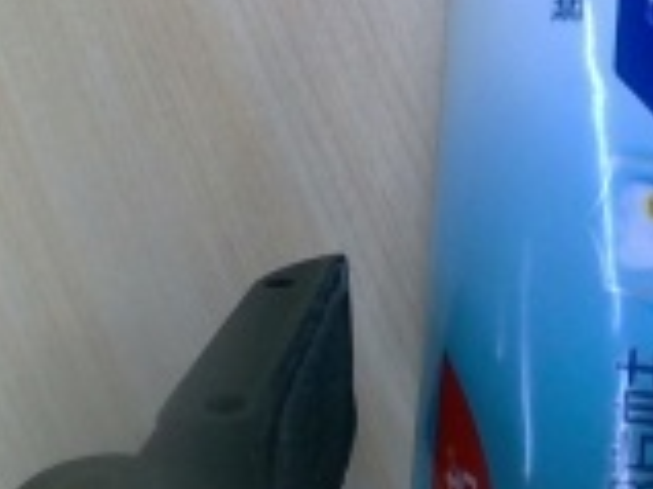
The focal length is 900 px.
### Find the depth of the surface at (326, 137). Reply in plain English.
Judging by eye, the surface at (326, 137) is 13.1 centimeters from the camera.

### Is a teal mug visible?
nope

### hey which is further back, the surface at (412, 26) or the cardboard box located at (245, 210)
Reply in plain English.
I can't answer that: there isn't a cardboard box in the photo.

